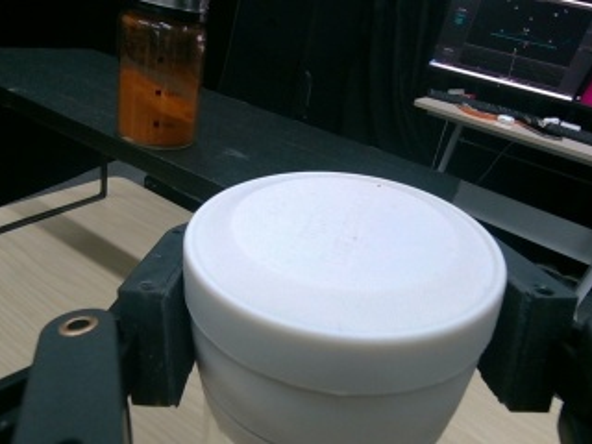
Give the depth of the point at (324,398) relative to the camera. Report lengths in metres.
approximately 0.061 m
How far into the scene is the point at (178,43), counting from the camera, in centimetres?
approximately 25.2 cm
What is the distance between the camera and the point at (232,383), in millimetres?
approximately 69 mm
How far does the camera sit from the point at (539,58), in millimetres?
approximately 1628 mm
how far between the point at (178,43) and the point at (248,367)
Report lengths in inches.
approximately 9.5 in
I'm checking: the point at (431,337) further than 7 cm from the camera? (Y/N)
N
